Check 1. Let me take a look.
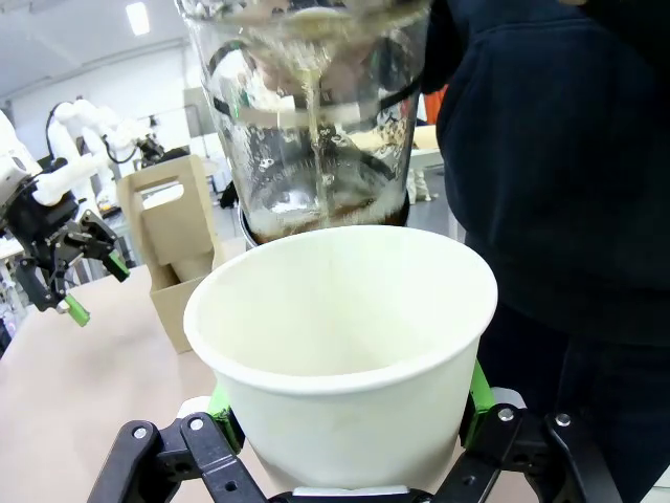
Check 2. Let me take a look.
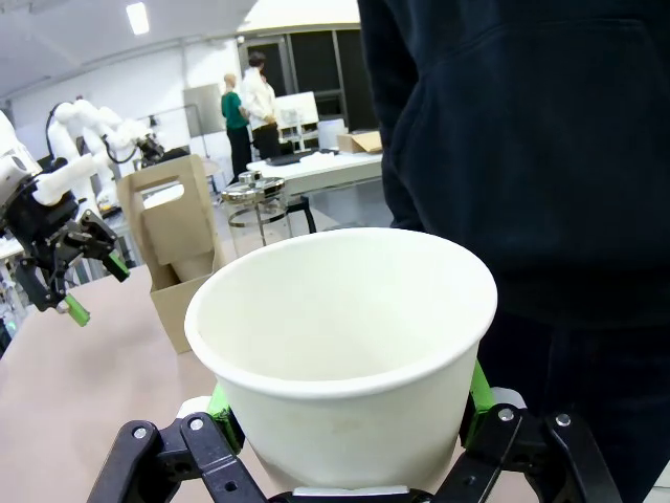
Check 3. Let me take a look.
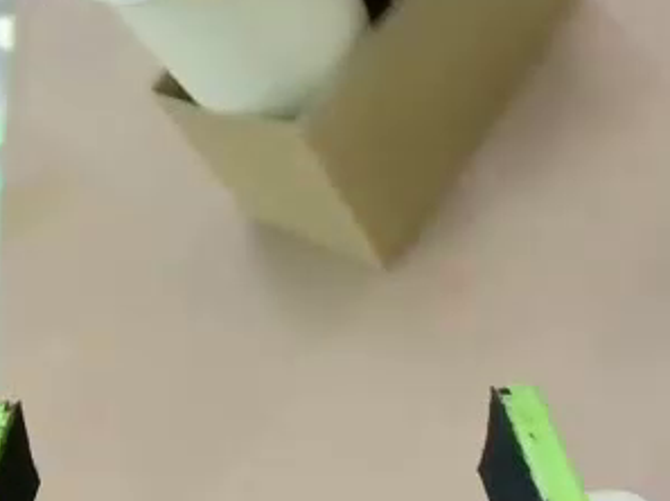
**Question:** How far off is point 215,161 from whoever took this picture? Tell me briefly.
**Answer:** Roughly 1.2 ft.

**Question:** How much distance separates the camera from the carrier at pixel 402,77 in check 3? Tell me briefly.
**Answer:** Approximately 1.0 ft.

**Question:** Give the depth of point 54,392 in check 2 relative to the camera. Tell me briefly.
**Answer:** It's roughly 1.3 ft from the lens.

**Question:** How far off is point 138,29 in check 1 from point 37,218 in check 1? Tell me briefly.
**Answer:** Around 16.9 ft, point to point.

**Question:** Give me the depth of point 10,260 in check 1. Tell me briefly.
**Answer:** The depth is 5.3 ft.

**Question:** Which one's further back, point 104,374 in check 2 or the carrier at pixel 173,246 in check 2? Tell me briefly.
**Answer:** I think the carrier at pixel 173,246 in check 2.

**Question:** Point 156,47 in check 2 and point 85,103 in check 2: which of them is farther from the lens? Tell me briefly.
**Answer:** Point 156,47 in check 2 is further.

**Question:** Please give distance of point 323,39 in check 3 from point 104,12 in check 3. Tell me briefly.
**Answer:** My estimate is 1.0 ft.

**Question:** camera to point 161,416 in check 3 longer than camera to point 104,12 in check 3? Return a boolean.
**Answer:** False

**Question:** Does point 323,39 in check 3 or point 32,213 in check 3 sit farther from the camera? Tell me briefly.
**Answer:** Point 32,213 in check 3 is the more distant one.

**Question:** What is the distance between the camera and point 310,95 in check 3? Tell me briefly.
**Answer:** 1.0 ft, roughly.

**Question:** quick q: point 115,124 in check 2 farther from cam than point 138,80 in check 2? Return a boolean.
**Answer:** False

